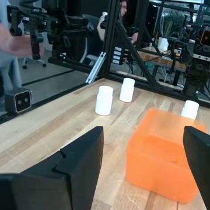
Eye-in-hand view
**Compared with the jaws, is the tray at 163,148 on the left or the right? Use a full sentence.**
To reach the tray at 163,148, the hand has to go right.

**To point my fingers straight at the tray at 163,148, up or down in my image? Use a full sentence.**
To be aimed dead at the tray at 163,148, I should move in my camera view down.

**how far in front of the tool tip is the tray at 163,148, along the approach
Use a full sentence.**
Projected onto the approach axis, the distance from the fingertips to the tray at 163,148 comes to 26.0 cm.

